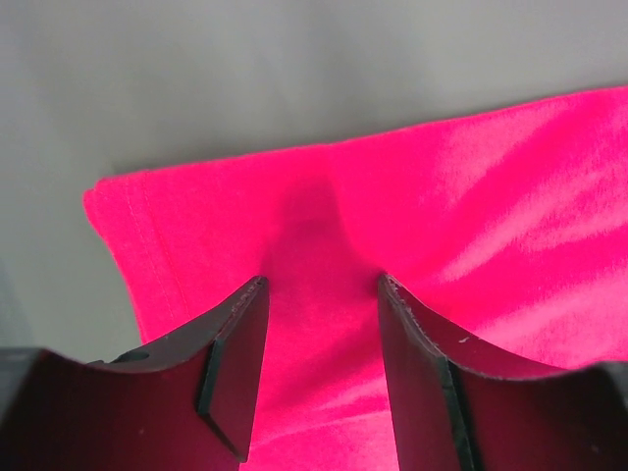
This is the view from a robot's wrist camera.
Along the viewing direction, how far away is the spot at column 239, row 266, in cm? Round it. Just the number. 15
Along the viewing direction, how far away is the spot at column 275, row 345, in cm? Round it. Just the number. 16
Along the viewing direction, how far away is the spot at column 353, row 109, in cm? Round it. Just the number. 13
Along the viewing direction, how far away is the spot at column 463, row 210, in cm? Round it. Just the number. 14
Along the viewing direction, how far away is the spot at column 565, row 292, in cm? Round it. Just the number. 14
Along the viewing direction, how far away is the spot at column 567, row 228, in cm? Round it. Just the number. 13
